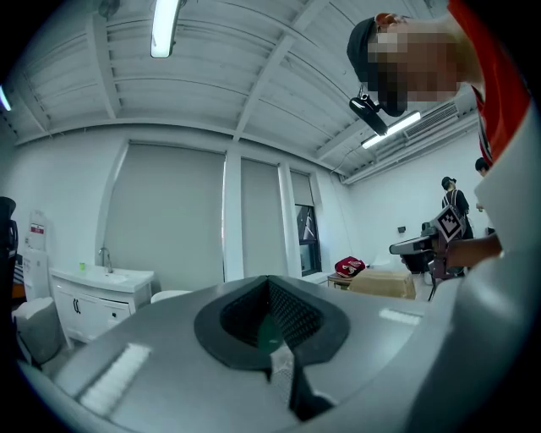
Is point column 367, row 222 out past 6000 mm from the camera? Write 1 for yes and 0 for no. 0
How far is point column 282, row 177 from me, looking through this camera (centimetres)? 230.0 cm from the camera.
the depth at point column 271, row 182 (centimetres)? That's 226.2 cm.
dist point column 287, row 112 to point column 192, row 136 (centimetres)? I'd say 145.9 cm.
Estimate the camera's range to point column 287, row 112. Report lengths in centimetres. Depth: 161.7 cm.
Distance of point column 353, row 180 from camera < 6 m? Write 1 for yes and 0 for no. 1
